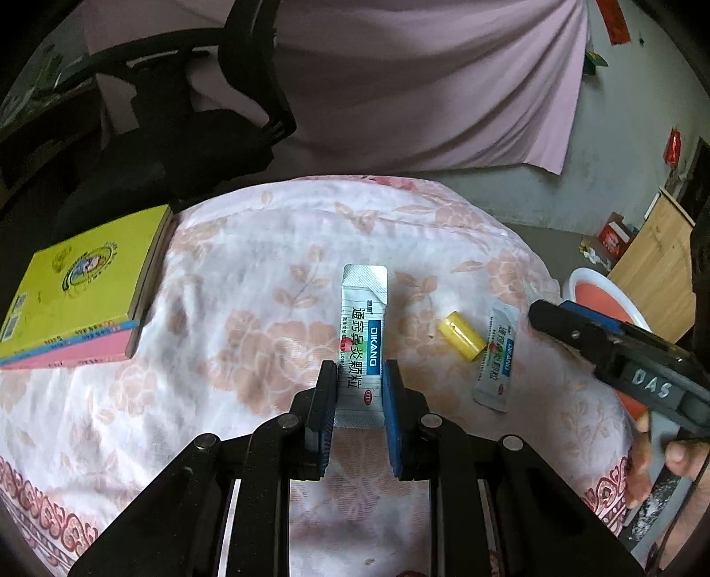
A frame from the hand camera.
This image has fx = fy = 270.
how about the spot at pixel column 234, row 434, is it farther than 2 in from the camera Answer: yes
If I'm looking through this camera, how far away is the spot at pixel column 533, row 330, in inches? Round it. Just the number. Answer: 6
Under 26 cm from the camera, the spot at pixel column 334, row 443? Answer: yes
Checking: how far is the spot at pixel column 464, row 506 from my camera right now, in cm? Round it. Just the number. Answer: 4
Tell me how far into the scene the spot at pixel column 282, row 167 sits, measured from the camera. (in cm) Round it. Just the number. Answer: 80
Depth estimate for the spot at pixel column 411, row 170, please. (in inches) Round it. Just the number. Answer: 37
